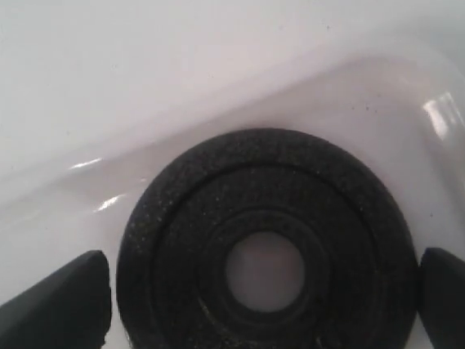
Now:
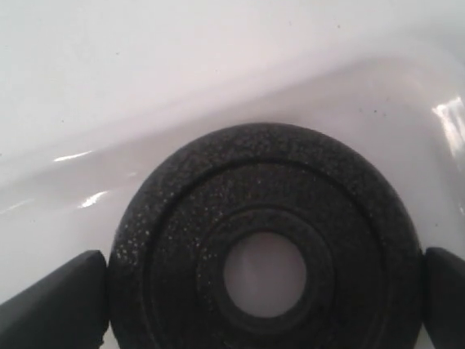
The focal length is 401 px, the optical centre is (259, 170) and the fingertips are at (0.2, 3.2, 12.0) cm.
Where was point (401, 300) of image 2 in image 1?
[398, 288]
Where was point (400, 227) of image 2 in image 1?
[390, 219]
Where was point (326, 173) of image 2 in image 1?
[316, 173]
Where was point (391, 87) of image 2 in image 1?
[382, 85]
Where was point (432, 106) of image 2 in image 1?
[423, 103]
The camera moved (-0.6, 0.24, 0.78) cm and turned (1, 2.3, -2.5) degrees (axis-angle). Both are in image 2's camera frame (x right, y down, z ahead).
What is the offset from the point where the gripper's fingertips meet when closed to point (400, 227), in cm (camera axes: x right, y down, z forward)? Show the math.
Match in image 1: (390, 219)
Lens distortion: small
Without the rotation = (390, 219) rotated by (-1, -2.3, 2.5) degrees = (370, 231)
Shift in x = 370 - 400 = -30 px
Pixels from centre = 370 - 259 = 111 px
Depth = (focal length × move right - pixels from centre × move ahead) / shift = (401 × (-0.6) - 111 × 0.78) / (-30) = (-240.6 - 86.58) / (-30) = -327.18 / (-30) = 10.9 cm
Right of the camera = (x - centre x) × depth / focal length = (400 - 259) × 10.9 / 401 = 3.8 cm
Down from the camera = (y - centre y) × depth / focal length = (227 - 170) × 10.9 / 401 = 1.5 cm
Offset = (right, down, depth) - fingertips = (3.8, 1.5, 10.9) - (0.2, 3.2, 12.0) = (3.6, -1.7, -1.1) cm
Between the fingers? no
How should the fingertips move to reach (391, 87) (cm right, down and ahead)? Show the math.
Match in image 1: (382, 85)
Lens distortion: small
Without the rotation = (382, 85) rotated by (-1, -2.3, 2.5) degrees = (368, 98)
Shift in x = 368 - 391 = -23 px
Pixels from centre = 368 - 259 = 109 px
Depth = (focal length × move right - pixels from centre × move ahead) / shift = (401 × (-0.6) - 109 × 0.78) / (-23) = (-240.6 - 85.02) / (-23) = -325.62 / (-23) = 14.2 cm
Right of the camera = (x - centre x) × depth / focal length = (391 - 259) × 14.2 / 401 = 4.7 cm
Down from the camera = (y - centre y) × depth / focal length = (87 - 170) × 14.2 / 401 = -2.9 cm
Offset = (right, down, depth) - fingertips = (4.7, -2.9, 14.2) - (0.2, 3.2, 12.0) = (4.5, -6.1, 2.2) cm
Between the fingers? no
